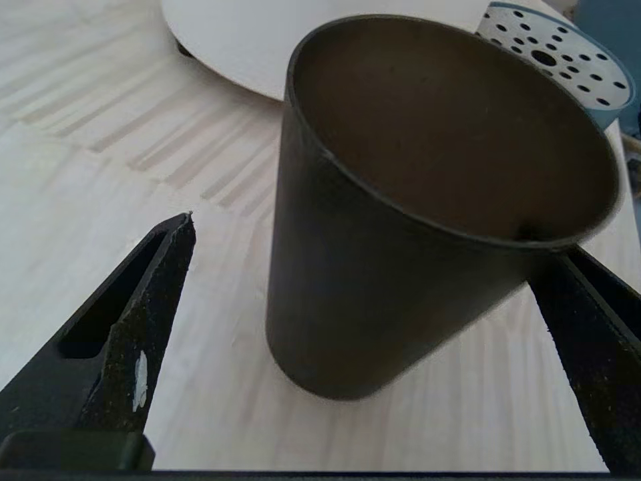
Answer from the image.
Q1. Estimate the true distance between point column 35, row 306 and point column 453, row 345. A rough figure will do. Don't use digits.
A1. seven inches

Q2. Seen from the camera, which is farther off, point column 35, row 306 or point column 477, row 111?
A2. point column 35, row 306

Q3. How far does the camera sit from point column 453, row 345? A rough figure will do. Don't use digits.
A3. eight inches

